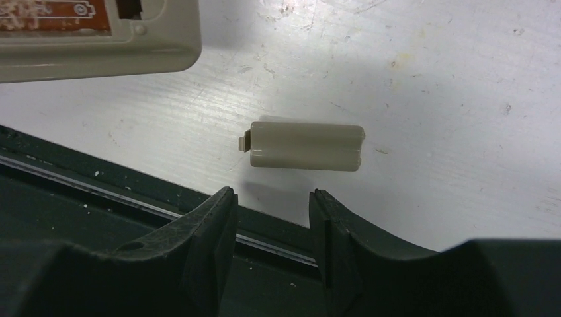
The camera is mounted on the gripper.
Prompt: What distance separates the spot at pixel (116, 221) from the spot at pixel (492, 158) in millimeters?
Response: About 220 mm.

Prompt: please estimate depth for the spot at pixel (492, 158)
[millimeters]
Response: About 137 mm.

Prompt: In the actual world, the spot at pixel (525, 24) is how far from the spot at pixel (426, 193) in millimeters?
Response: About 84 mm.

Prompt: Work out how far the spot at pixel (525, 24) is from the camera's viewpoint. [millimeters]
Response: About 118 mm.

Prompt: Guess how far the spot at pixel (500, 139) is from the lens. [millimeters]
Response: About 134 mm.

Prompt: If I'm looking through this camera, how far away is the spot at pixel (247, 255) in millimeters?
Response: About 184 mm.

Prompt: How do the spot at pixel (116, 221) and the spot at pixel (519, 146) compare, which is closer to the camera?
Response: The spot at pixel (519, 146).

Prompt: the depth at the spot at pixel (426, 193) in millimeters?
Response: About 148 mm.

